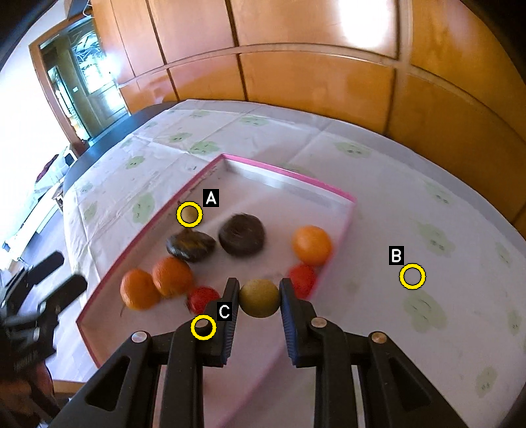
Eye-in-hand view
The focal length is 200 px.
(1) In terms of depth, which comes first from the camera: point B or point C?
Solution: Point C.
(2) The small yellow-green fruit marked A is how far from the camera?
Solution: 0.220 m.
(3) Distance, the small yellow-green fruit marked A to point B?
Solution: 0.260 m.
